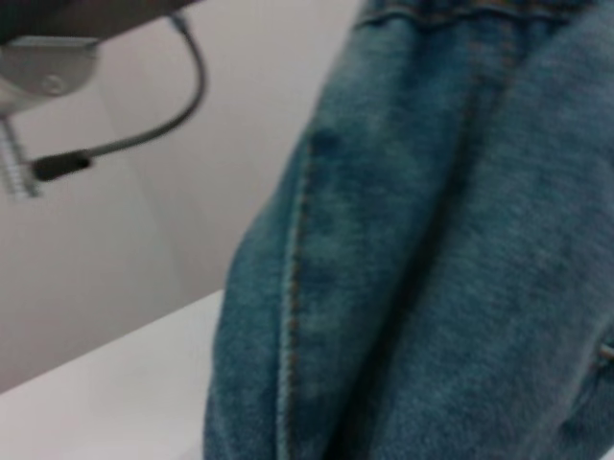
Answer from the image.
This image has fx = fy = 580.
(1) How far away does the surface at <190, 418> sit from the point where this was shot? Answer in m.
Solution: Approximately 0.459 m.
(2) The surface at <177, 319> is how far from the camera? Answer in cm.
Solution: Approximately 63.6 cm.
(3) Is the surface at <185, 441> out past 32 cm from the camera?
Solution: Yes.
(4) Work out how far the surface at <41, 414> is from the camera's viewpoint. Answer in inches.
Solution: Approximately 20.7 in.
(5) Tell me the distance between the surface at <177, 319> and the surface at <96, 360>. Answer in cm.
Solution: Approximately 9.0 cm.
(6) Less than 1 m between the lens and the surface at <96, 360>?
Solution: Yes.
